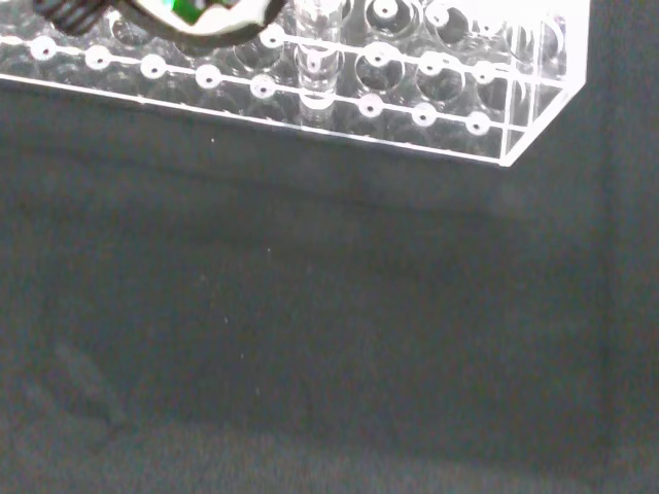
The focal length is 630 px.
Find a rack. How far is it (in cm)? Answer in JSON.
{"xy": [413, 102], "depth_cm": 26.8}
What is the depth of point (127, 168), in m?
0.268
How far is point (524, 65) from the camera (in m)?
0.236
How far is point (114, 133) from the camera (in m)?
0.272
